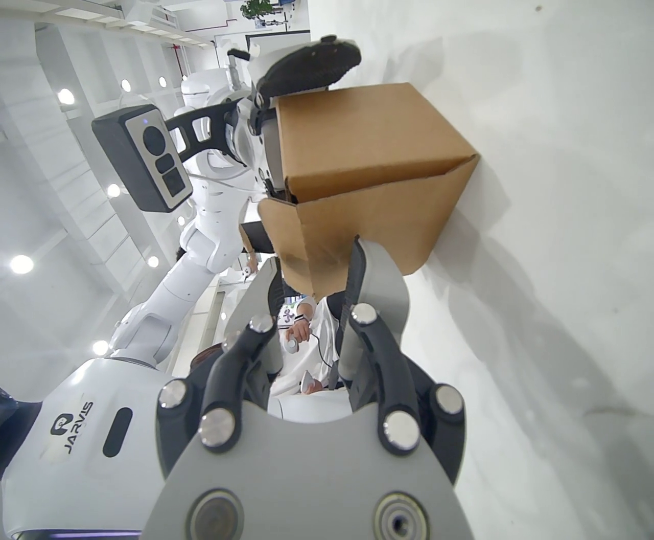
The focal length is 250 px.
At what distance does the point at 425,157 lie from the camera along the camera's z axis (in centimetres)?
9.8

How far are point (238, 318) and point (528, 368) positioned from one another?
0.352ft

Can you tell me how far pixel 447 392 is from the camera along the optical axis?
0.067 m

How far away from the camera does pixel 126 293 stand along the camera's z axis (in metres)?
4.230

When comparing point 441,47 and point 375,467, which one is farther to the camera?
point 441,47

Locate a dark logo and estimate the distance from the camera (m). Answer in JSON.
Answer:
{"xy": [72, 426], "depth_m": 0.306}

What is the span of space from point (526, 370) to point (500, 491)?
75 mm

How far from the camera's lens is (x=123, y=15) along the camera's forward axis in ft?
11.912

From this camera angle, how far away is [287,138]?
0.374 feet

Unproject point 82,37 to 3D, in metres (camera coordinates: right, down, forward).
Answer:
(-3.981, -3.558, 3.507)

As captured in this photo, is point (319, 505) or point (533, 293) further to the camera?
point (533, 293)

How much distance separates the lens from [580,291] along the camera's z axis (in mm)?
60

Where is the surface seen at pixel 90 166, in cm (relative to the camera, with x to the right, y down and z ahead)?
(-405.6, -150.2, 398.7)

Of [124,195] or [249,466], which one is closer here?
[249,466]

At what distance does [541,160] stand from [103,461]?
54.4 centimetres

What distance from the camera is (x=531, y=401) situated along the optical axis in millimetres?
81

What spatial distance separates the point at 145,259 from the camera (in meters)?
4.824

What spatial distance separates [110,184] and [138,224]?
0.817 m
